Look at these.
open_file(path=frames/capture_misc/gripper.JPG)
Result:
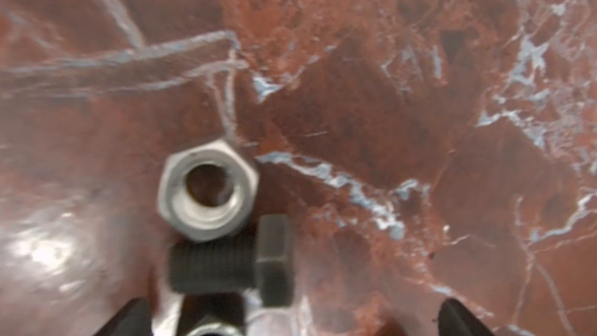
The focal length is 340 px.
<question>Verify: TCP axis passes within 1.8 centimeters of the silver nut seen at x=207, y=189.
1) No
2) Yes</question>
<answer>1</answer>
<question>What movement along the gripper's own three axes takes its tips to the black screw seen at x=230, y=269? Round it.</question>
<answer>2 centimeters left, then 1 centimeter up, then 1 centimeter forward</answer>
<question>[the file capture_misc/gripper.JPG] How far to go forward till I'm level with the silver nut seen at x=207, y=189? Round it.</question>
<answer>2 centimeters</answer>
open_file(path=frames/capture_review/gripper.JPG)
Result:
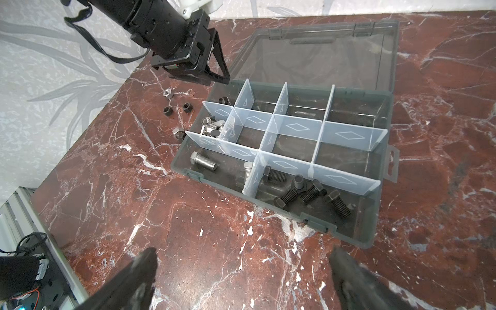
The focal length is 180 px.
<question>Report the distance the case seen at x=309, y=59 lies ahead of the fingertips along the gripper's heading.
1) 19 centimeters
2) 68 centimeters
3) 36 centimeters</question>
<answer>3</answer>
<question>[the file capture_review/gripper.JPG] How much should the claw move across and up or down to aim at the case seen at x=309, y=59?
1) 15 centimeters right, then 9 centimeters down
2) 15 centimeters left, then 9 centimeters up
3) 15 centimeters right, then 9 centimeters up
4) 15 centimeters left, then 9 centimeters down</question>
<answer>3</answer>
